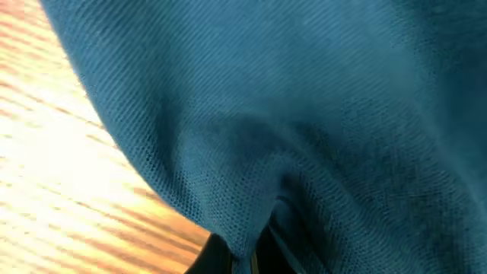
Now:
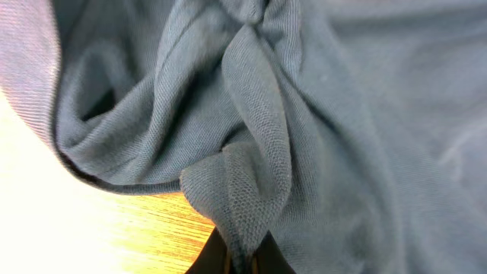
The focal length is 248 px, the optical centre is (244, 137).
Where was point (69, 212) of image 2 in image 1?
out of view
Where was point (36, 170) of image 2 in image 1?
out of view
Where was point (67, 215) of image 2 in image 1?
out of view
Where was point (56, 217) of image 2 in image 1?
out of view
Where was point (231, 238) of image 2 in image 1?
on the gripper
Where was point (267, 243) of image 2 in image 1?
on the gripper
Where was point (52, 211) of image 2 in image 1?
out of view
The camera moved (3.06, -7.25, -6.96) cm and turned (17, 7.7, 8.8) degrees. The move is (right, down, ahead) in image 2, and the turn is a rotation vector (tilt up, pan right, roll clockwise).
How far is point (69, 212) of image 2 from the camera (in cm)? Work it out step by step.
In image 1: out of view, so can't triangulate
Depth by eye ≈ 14.7 cm
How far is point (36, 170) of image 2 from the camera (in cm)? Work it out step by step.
In image 1: out of view, so can't triangulate
Depth by eye ≈ 14.5 cm
